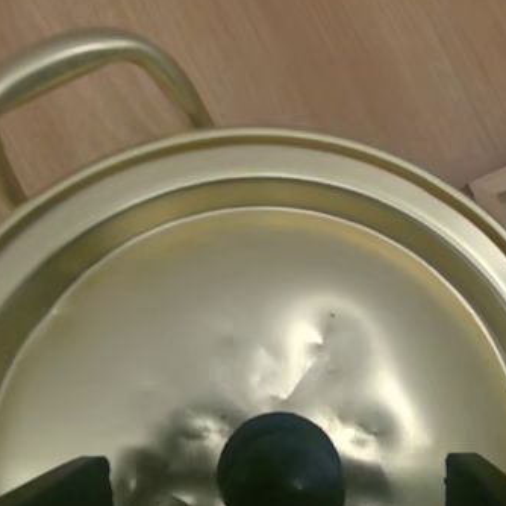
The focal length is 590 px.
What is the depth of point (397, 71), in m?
0.236
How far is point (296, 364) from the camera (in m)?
0.141
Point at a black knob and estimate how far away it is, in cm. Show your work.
Location: (277, 471)
Opposite edges: (224, 503), (340, 463)
Size in pixels = sqrt((340 - 224)^2 + (503 - 463)^2) = 123 px
Actual size: about 2.6 cm
Distance = focal length * actual size / size in pixels = 590 * 2.6 / 123 = 12.5 cm
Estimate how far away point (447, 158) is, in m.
0.235
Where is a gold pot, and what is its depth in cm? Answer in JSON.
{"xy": [211, 279], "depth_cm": 14.4}
